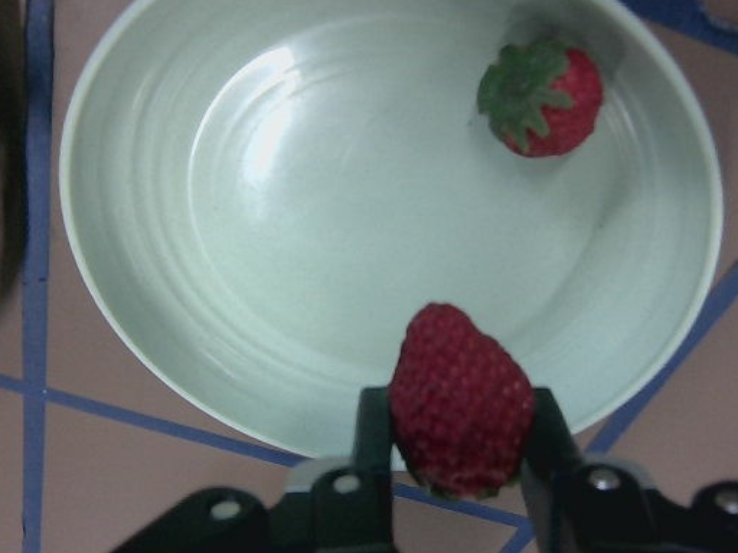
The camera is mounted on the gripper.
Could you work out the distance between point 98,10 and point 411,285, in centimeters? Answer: approx. 12.7 cm
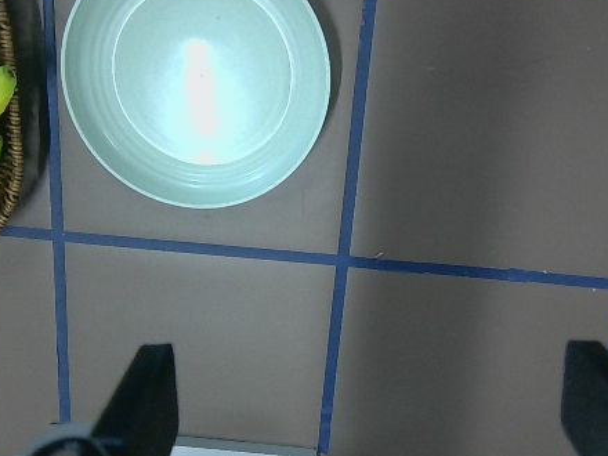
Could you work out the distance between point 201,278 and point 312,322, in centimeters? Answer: approx. 10.1 cm
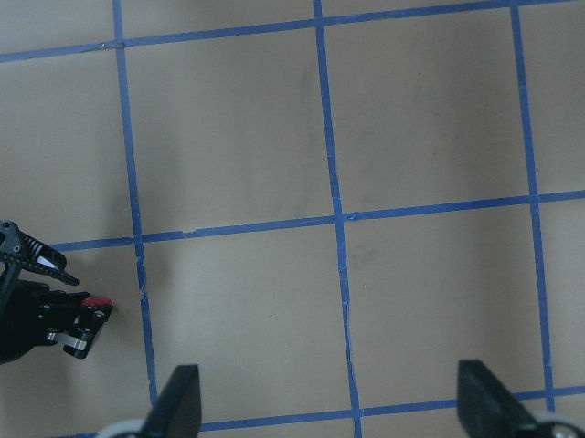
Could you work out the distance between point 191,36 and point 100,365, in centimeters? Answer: approx. 41.0 cm
